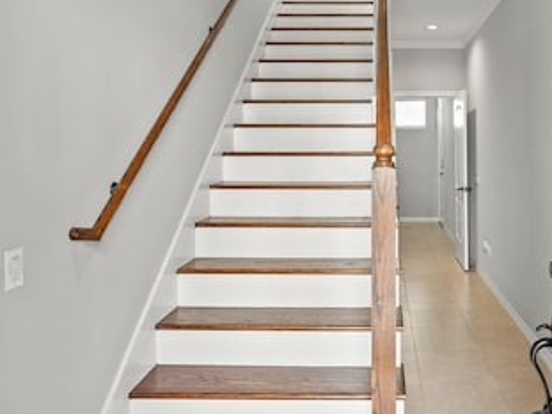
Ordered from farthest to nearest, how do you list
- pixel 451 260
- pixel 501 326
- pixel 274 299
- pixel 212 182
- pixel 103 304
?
pixel 451 260
pixel 501 326
pixel 212 182
pixel 274 299
pixel 103 304

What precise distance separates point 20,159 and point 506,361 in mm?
3092

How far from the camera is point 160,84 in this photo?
2634 millimetres

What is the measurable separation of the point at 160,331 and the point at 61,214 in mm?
802

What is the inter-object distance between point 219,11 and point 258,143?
0.82 meters

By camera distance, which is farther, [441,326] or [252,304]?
[441,326]

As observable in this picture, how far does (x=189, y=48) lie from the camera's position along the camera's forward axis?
3.00 metres

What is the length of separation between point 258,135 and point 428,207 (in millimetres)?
7304

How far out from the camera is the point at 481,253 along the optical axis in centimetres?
593

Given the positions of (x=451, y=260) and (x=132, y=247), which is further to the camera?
(x=451, y=260)

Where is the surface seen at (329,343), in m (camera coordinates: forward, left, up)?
(2.35, -0.22, -0.53)

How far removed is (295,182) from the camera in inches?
129

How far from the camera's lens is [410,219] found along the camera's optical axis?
33.9 ft

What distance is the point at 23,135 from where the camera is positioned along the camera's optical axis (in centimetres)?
169

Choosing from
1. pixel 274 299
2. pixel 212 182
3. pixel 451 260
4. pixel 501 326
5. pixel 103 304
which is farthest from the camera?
pixel 451 260

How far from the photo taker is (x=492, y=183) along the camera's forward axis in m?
5.34

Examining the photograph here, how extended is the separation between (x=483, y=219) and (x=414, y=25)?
2.23 m

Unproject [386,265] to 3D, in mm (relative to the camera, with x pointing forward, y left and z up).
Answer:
(1860, -356, -186)

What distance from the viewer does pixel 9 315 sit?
1.66 m

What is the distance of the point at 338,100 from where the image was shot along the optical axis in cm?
370

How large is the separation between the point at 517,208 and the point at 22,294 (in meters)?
3.59

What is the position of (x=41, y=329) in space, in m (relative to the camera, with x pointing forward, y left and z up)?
(1.81, 0.63, -0.33)

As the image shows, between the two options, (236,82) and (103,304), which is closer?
(103,304)
